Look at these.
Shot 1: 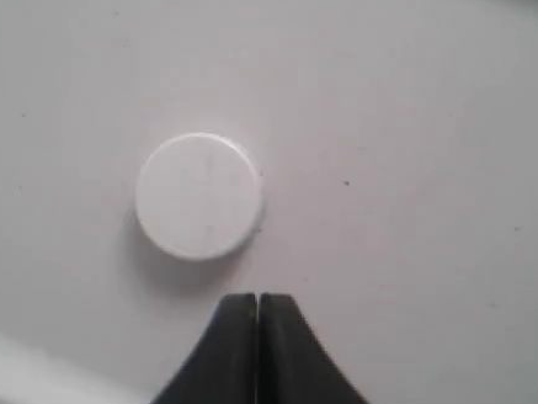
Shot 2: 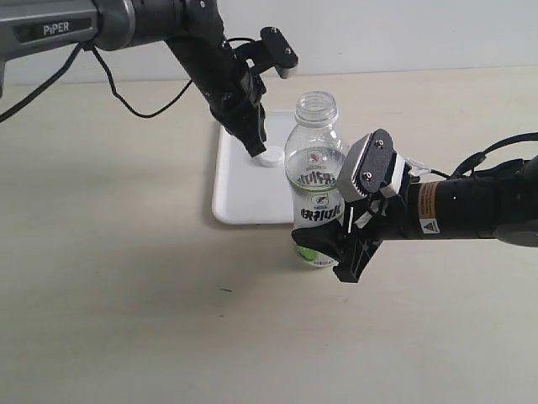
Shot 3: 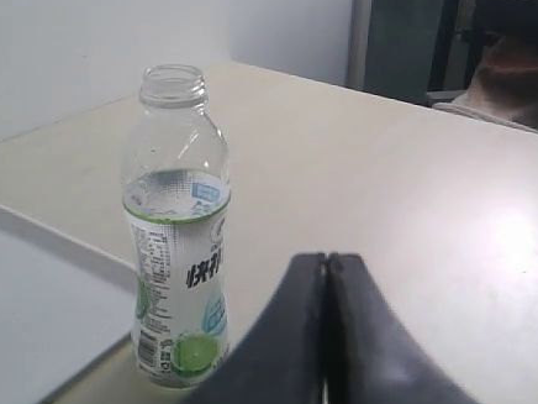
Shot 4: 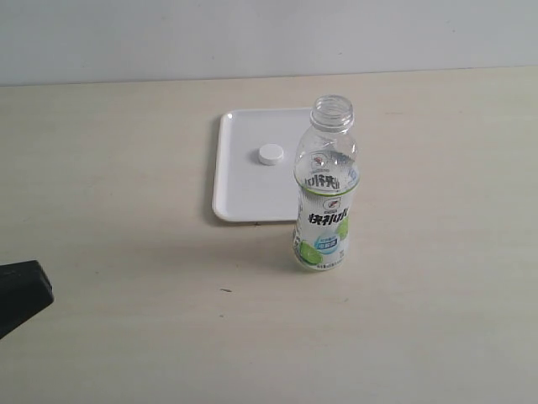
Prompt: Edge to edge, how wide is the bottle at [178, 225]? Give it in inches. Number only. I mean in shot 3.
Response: 2.3

